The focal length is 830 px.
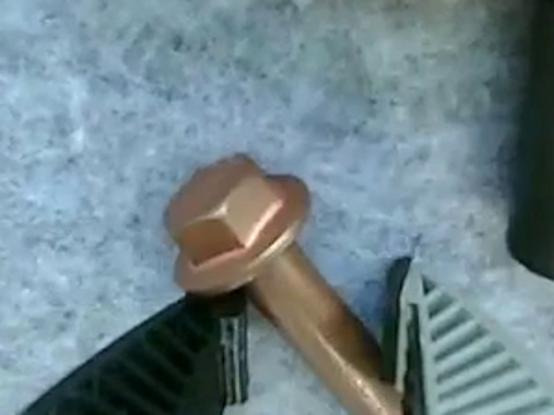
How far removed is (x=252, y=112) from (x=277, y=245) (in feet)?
0.057

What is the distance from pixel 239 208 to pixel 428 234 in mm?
28

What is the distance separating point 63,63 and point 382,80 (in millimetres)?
40

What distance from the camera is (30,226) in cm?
11.7

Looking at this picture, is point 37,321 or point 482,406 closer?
point 482,406

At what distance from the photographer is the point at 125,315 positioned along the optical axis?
0.124 meters

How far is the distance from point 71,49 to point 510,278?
0.068m

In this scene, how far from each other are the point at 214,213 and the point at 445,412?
0.118 feet

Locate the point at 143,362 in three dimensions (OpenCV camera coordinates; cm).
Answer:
(-1.7, 1.9, 10.6)

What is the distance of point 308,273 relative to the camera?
0.378 ft

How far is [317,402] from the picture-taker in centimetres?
13.1

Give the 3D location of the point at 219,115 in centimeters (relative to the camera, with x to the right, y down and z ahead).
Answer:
(-0.7, -1.2, 10.8)

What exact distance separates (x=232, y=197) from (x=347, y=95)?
2.0 cm

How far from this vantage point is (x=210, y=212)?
0.105 metres

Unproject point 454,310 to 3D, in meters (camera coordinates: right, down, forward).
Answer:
(0.024, 0.014, 0.112)

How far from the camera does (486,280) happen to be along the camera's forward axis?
119 millimetres

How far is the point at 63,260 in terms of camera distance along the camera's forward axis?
120mm

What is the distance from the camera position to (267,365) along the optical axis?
12.8 centimetres

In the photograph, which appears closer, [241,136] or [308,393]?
[241,136]

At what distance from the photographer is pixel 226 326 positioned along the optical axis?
114 millimetres

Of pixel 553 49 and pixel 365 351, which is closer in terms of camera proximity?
pixel 553 49
